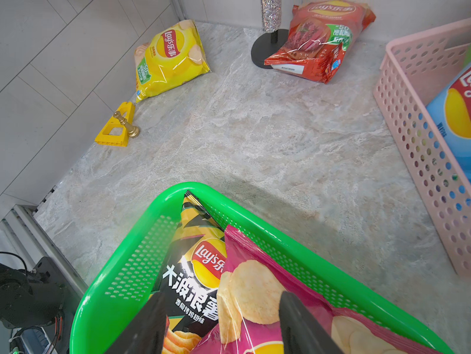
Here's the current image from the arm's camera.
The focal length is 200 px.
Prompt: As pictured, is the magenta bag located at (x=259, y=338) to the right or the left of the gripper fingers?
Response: Right.

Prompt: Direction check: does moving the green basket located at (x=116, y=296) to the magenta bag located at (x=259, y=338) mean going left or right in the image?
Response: Right.

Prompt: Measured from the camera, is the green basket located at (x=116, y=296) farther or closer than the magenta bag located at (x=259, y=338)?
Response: Farther.

